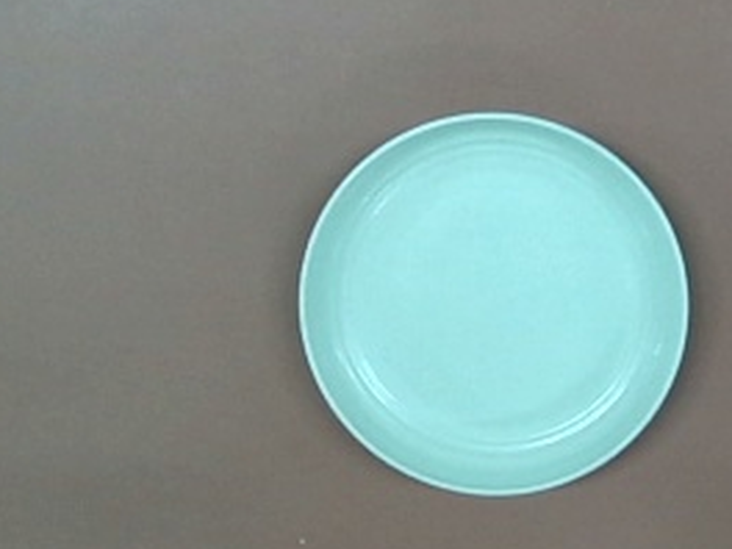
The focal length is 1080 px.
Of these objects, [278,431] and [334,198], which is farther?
[278,431]

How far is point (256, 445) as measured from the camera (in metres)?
0.611

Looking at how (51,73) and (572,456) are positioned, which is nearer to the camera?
(572,456)

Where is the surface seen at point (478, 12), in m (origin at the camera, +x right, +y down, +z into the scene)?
(0.058, -0.134, 0.547)

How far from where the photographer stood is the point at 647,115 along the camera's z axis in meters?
0.537

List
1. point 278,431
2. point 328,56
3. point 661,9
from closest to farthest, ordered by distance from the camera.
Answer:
point 661,9 → point 328,56 → point 278,431

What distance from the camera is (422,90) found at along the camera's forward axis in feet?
1.836

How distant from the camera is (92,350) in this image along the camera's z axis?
62.1 centimetres

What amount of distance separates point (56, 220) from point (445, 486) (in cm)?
25.1

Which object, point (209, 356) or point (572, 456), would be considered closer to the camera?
point (572, 456)

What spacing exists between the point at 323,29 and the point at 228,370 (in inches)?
7.48

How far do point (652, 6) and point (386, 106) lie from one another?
0.146m

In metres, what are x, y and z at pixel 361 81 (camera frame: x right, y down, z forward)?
(-0.001, -0.100, 0.566)

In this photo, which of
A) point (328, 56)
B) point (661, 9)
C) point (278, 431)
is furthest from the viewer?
point (278, 431)

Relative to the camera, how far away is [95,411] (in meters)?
0.626

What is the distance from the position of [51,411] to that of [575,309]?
0.968 ft

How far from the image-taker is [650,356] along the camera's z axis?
1.784 ft

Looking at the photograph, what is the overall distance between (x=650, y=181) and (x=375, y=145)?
144 millimetres

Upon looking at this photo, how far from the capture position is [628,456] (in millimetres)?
569

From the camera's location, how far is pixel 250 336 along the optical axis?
60.1 cm

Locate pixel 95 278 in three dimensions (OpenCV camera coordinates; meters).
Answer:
(-0.142, 0.002, 0.613)

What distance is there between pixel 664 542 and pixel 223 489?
9.69 inches

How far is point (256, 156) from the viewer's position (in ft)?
1.916
